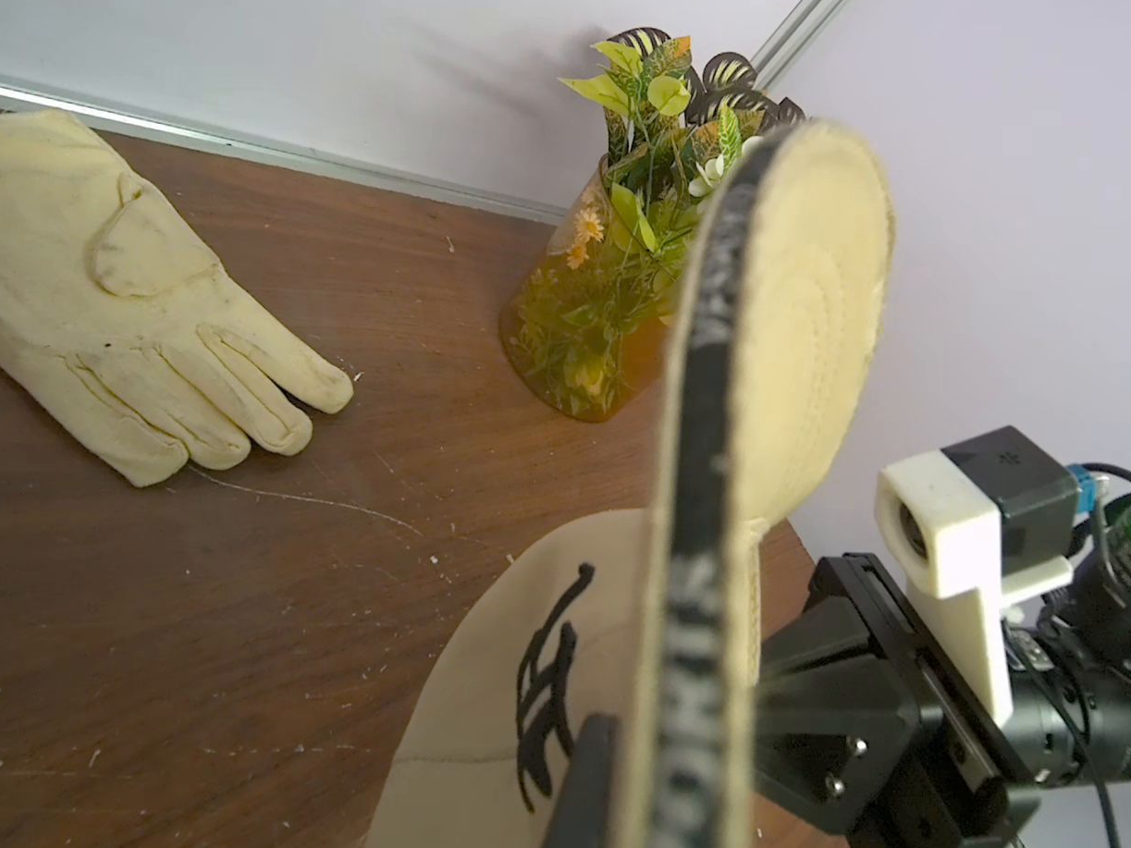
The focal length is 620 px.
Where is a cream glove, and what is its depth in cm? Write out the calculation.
Position in the image: (109, 315)
Endpoints: (28, 390), (190, 227)
Apparent size = sqrt((190 - 28)^2 + (390 - 227)^2) = 230 px
Real size: about 13.3 cm
Depth = focal length * real size / apparent size = 620 * 13.3 / 230 = 35.9 cm
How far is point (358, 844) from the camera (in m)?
0.284
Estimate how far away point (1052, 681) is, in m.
0.218
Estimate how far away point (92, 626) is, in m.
0.267
